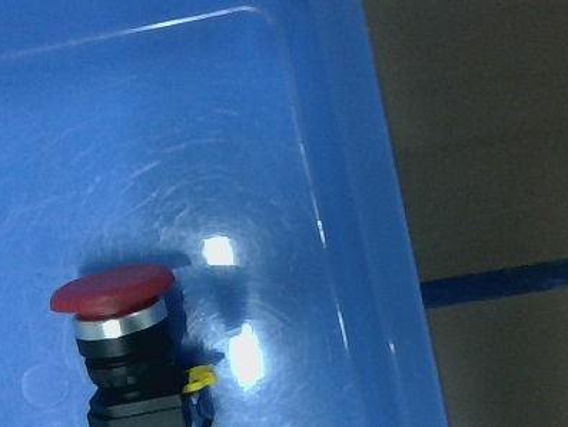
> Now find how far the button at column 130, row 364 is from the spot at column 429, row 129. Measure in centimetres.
12.7 centimetres
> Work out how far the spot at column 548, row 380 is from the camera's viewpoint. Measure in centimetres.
23.6 centimetres
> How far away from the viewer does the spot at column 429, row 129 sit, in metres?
0.231 metres
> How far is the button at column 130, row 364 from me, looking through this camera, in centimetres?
20.8 centimetres
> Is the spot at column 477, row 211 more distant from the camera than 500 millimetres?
No
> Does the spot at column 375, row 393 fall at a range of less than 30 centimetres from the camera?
Yes
